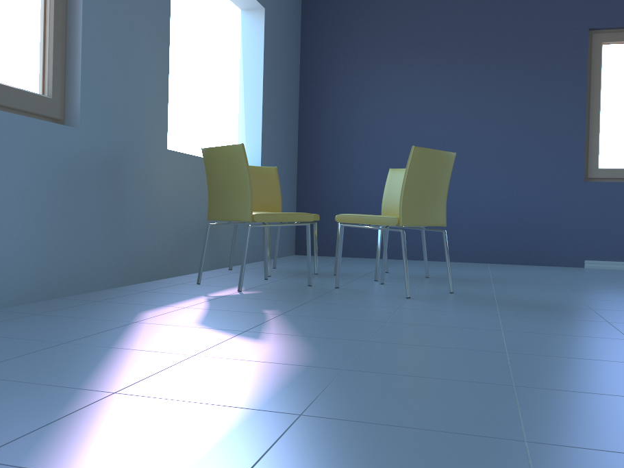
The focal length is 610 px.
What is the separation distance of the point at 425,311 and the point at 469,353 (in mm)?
750

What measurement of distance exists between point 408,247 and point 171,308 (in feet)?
11.2

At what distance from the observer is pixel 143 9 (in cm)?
303

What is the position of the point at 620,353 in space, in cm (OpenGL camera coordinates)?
(87, -34, -173)

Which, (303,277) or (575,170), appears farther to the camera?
(575,170)

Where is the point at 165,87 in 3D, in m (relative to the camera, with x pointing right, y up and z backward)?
(-0.79, 0.79, -3.27)

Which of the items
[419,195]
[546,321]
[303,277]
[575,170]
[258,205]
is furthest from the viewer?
[575,170]

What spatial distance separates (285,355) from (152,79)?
206cm

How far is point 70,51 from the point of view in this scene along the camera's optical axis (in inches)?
102

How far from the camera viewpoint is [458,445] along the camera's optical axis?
39.0 inches

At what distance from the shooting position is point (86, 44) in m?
2.61

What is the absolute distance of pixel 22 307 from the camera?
88.5 inches

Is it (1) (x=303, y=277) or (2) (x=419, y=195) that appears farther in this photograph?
(1) (x=303, y=277)

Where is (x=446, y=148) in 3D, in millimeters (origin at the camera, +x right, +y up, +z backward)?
(1182, 750, -5311)

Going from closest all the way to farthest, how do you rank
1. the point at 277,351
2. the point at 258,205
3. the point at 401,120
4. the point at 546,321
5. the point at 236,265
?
the point at 277,351
the point at 546,321
the point at 258,205
the point at 236,265
the point at 401,120

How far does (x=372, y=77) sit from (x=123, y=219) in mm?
3222

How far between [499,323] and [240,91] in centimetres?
322

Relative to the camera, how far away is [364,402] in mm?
1202

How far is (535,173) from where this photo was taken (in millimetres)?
5123

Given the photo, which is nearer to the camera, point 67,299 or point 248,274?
point 67,299

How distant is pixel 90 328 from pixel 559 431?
1.38 m

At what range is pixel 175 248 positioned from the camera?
11.3 ft

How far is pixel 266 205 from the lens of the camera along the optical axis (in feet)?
13.3
